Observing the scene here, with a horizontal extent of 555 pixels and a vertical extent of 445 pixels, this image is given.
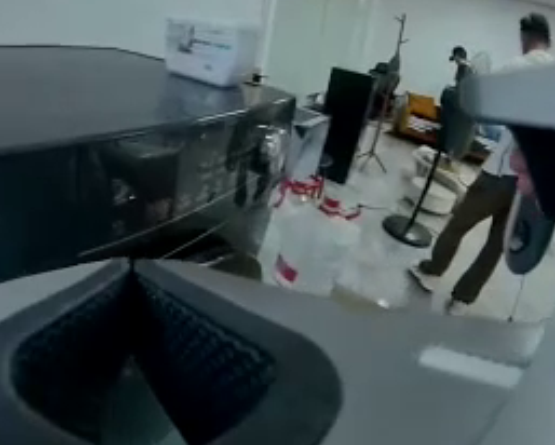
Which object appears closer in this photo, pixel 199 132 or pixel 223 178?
pixel 199 132

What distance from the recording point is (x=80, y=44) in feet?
2.759

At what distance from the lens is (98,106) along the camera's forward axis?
9.27 inches

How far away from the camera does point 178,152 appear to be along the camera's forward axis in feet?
0.878

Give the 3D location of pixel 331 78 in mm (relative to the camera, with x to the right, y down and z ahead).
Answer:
(562, -1261, 2984)

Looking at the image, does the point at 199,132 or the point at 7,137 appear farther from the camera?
the point at 199,132

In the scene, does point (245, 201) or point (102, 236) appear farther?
point (245, 201)

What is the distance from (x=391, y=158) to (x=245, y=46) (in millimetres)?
4601

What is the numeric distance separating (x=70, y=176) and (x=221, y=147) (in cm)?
16.9

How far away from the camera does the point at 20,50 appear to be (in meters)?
0.376

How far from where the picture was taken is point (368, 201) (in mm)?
3264

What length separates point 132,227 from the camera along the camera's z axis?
0.260m

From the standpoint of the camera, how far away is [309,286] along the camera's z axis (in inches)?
52.99

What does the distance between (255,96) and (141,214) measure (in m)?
0.237

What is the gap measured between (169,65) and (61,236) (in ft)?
1.134

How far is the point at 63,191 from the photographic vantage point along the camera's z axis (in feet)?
0.601

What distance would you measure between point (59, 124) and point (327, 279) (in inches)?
49.29

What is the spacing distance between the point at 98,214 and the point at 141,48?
1181mm

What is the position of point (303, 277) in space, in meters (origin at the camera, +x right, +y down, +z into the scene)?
(0.097, 0.202, 1.332)

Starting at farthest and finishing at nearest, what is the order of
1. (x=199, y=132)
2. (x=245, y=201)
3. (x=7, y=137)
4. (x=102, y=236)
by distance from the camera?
(x=245, y=201) → (x=199, y=132) → (x=102, y=236) → (x=7, y=137)

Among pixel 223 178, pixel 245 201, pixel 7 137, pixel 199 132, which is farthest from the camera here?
pixel 245 201

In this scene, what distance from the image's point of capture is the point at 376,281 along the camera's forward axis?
2.282 metres

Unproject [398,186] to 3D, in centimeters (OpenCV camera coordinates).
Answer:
(131.2, -33.3, 382.7)
